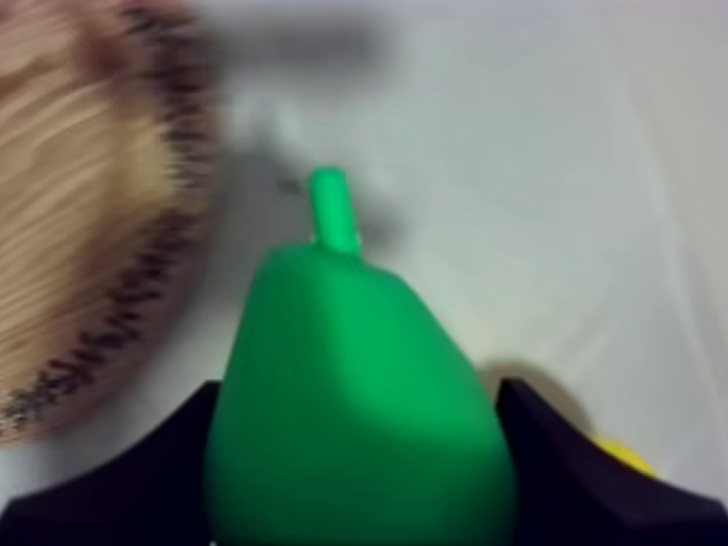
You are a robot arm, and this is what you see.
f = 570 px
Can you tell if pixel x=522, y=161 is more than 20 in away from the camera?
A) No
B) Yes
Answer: A
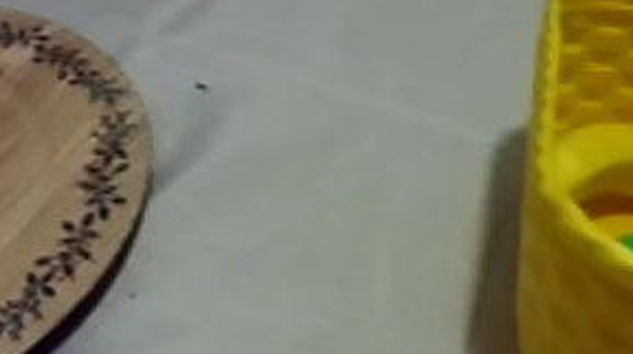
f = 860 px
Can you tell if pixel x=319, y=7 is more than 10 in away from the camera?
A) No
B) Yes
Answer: B
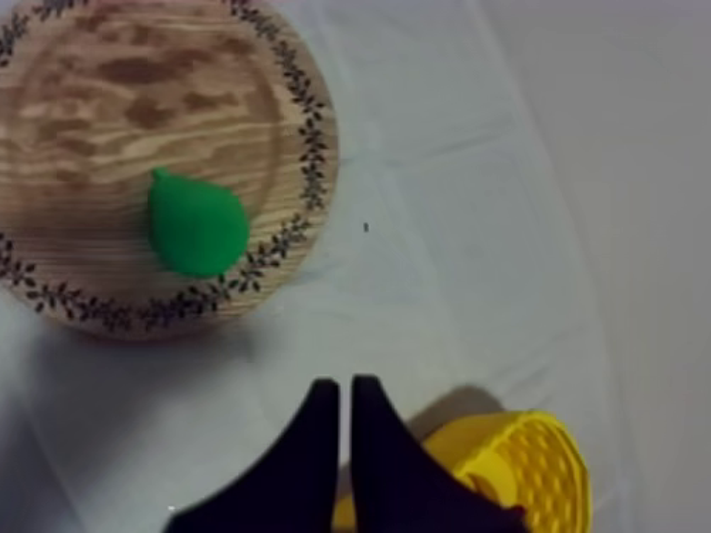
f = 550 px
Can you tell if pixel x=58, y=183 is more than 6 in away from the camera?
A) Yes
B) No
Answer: A
